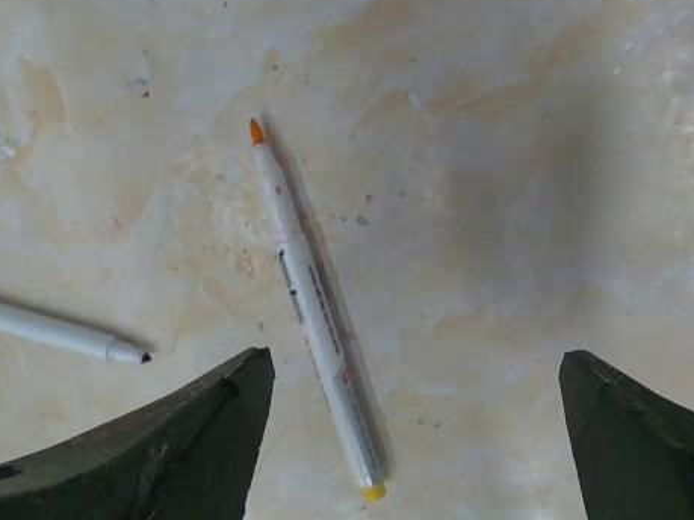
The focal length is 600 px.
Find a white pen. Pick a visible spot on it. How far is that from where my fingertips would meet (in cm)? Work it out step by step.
Where the fingertips would meet: at (417, 352), depth ≈ 14.9 cm
White pen: at (316, 316), depth ≈ 18.9 cm
Forward = object depth - fingertip depth = 18.9 - 14.9 = 4.0 cm
Right of the fingertips ≈ -3.3 cm
Down from the fingertips ≈ -0.6 cm
Total distance = sqrt(forward^2 + right^2 + down^2) = sqrt(4.0^2 + (-3.3)^2 + (-0.6)^2) = 5.2 cm
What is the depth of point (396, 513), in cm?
22.4
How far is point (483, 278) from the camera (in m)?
0.181
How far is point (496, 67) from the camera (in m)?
0.157
